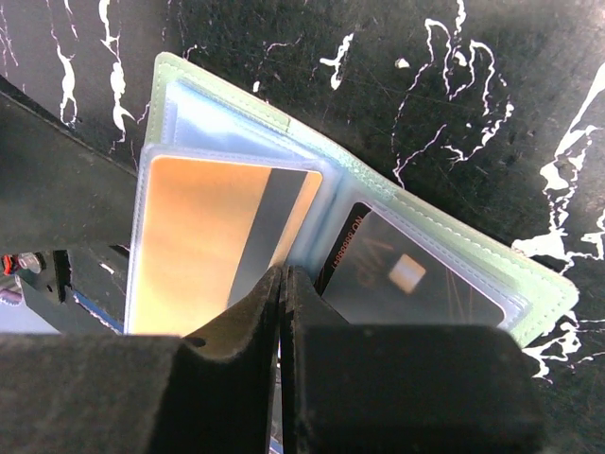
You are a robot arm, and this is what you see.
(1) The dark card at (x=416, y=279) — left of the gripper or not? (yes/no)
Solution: No.
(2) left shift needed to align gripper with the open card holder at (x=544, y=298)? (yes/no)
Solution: No.
